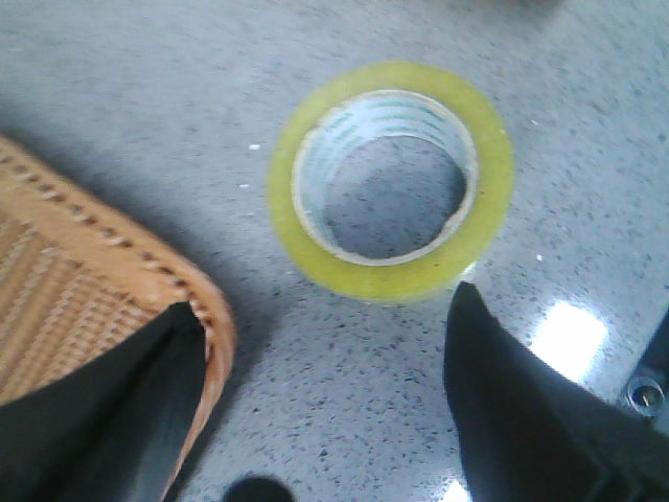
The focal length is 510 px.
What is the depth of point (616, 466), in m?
0.062
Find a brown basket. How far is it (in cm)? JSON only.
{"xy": [87, 276], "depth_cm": 29.1}
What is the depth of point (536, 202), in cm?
25.4
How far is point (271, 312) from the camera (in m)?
0.274
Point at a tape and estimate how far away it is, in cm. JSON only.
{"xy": [395, 98], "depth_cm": 23.6}
